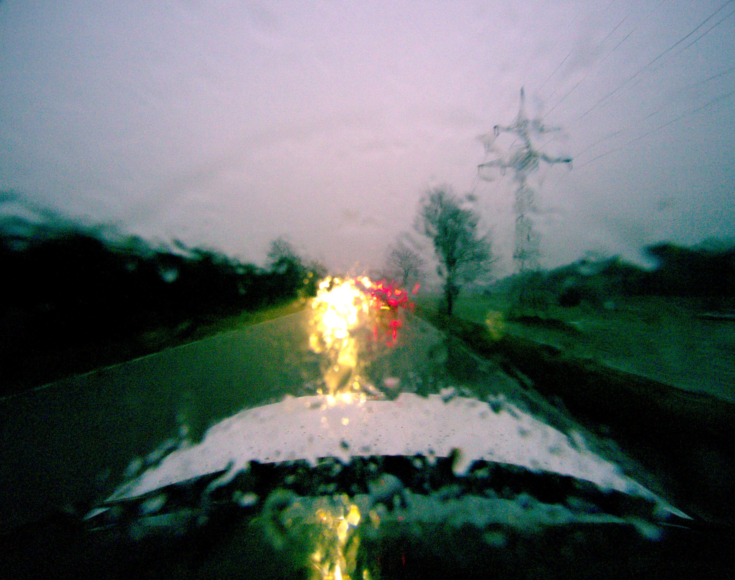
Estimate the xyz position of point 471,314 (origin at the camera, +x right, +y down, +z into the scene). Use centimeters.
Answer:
(276, 73, 770)

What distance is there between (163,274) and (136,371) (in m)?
11.2

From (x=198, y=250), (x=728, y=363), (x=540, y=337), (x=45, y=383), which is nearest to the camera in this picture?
(x=45, y=383)

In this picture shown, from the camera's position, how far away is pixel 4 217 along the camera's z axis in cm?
917

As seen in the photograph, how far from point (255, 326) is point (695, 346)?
106 ft

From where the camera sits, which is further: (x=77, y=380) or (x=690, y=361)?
(x=690, y=361)

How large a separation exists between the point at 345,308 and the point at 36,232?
62.5 ft

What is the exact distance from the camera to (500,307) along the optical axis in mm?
7545

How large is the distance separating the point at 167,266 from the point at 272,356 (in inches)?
486

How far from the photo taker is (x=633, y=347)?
22.0m

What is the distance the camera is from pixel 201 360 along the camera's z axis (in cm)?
621

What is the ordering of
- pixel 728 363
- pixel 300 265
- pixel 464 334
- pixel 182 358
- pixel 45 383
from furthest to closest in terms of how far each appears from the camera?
pixel 300 265, pixel 728 363, pixel 464 334, pixel 182 358, pixel 45 383

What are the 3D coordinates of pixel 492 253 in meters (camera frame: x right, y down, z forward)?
(9.91, -2.83, 22.72)

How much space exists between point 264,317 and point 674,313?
6518 centimetres

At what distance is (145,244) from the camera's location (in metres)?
16.7

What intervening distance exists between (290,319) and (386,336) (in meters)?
5.44

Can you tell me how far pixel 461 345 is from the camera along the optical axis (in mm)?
7546

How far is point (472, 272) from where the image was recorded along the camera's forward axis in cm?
2291

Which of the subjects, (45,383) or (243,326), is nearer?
(45,383)

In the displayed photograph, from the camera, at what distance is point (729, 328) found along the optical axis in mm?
30002

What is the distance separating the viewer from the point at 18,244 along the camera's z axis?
9339 millimetres

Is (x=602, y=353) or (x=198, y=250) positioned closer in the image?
(x=602, y=353)

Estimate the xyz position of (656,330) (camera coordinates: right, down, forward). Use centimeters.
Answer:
(3049, 451, 2954)
